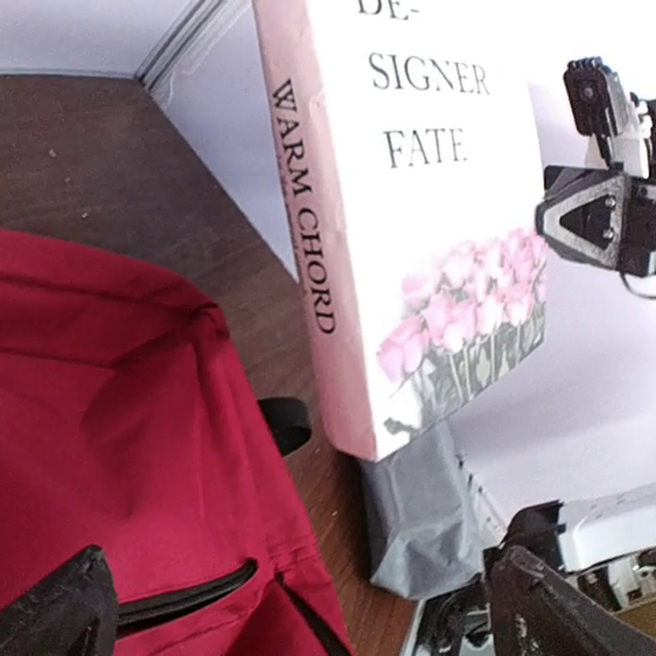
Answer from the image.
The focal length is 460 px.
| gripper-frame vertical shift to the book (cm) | 6.5 up |
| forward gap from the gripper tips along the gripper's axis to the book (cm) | 11.7 |
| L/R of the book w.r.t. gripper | right |
